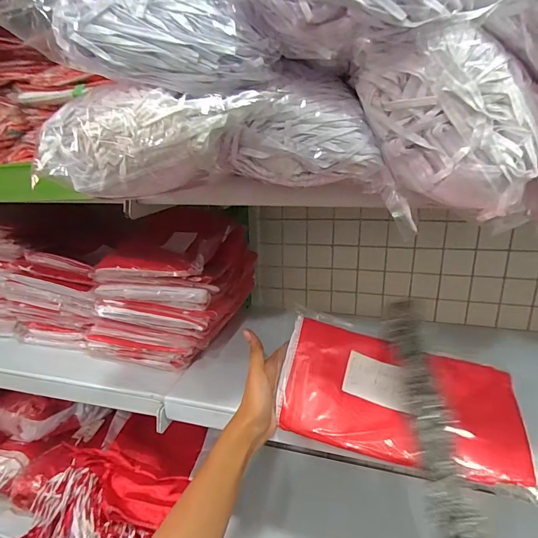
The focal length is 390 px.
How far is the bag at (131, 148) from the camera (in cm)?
29.9
